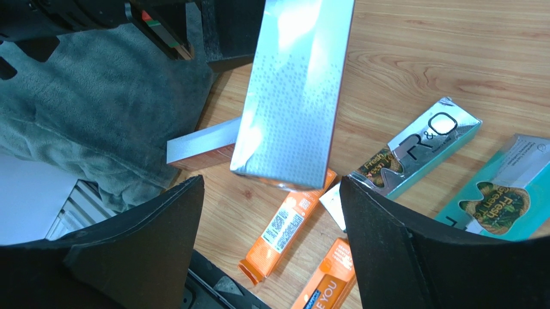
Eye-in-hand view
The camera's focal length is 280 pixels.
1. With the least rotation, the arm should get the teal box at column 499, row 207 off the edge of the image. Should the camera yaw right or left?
left
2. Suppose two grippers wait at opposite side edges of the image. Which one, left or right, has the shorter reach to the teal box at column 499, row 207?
right
